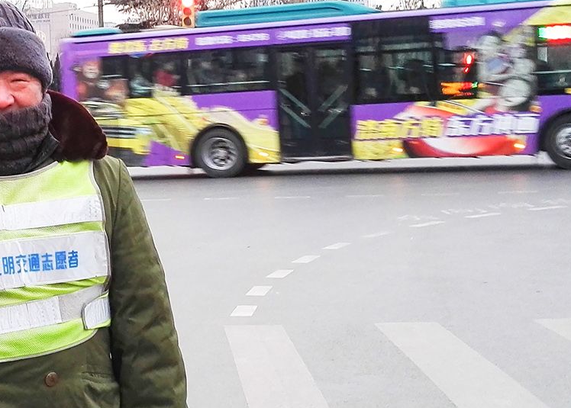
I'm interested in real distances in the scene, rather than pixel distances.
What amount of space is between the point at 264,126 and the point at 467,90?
3.82 meters

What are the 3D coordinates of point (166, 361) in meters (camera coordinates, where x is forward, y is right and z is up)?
(2.43, -0.26, -0.35)

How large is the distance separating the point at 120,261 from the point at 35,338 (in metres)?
0.26

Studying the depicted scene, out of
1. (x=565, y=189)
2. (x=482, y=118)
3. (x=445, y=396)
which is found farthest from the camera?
(x=482, y=118)

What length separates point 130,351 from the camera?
7.91 feet

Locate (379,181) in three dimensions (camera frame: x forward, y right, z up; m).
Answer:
(19.05, 1.62, 0.40)

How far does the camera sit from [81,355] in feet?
7.64

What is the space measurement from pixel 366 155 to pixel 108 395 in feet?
59.9

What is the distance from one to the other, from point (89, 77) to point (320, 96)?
184 inches

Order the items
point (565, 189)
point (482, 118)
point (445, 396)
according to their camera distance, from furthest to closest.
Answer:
point (482, 118) → point (565, 189) → point (445, 396)

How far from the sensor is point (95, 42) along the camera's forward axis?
21.4 meters

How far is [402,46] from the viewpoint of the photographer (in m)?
19.9

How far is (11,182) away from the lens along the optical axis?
232 centimetres

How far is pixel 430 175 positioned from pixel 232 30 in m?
4.60

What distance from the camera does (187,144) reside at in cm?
2111

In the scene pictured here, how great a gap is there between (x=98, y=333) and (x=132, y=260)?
0.18 m

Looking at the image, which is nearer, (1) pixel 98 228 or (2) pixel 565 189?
(1) pixel 98 228

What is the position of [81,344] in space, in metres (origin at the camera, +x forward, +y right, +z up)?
(2.33, -0.44, -0.30)

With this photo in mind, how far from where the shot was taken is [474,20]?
19.6 m

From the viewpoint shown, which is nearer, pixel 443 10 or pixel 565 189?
pixel 565 189

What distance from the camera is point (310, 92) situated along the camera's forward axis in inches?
802

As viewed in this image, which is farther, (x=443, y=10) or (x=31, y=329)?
(x=443, y=10)

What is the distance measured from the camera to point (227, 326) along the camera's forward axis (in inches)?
295
